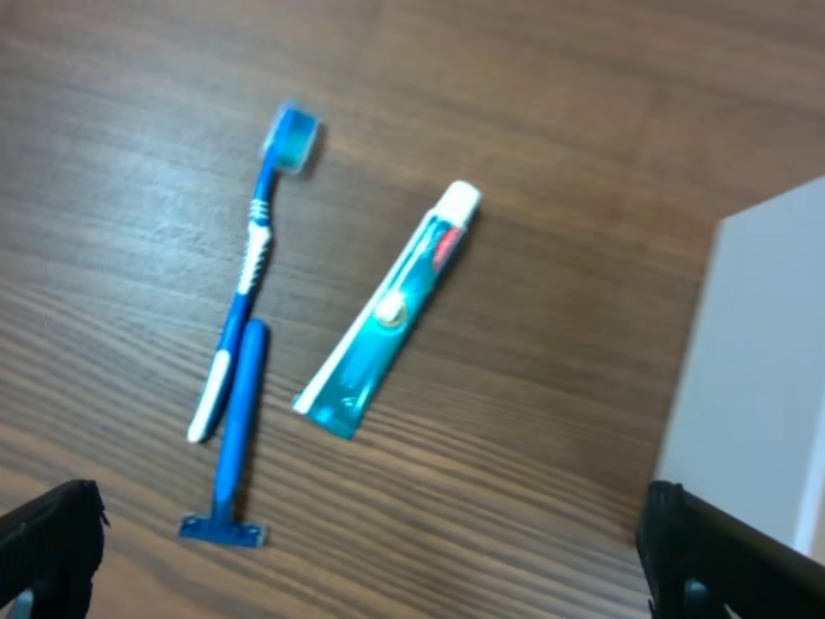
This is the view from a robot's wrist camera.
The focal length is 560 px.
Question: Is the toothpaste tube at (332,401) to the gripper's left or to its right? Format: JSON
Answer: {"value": "left"}

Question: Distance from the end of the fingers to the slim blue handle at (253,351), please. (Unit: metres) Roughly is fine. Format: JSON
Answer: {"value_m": 0.20}

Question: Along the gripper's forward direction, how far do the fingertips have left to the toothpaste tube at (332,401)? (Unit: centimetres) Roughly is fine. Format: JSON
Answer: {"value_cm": 16}

